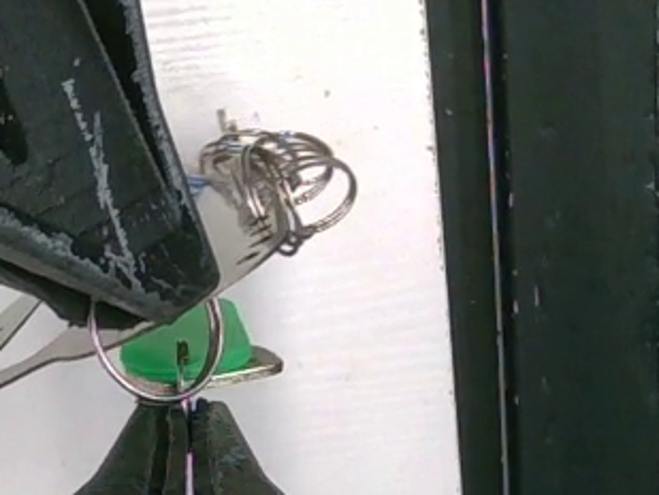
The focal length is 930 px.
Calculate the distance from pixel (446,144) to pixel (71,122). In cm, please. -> 29
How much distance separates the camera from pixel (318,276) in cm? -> 38
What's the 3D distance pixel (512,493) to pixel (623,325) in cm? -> 9
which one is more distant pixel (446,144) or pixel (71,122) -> pixel (446,144)
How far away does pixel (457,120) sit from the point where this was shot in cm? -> 39
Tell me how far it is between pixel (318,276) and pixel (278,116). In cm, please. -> 7
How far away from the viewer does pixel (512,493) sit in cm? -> 41
